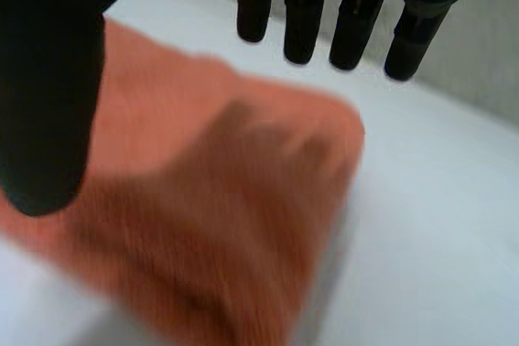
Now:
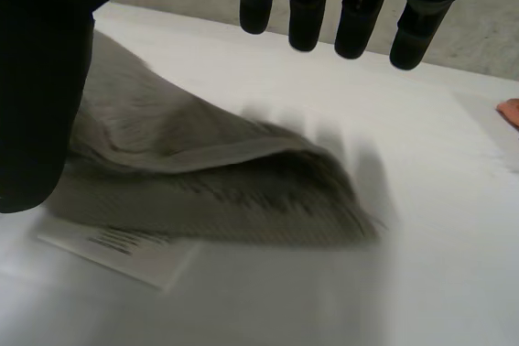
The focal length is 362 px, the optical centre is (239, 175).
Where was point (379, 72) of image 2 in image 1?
[448, 124]
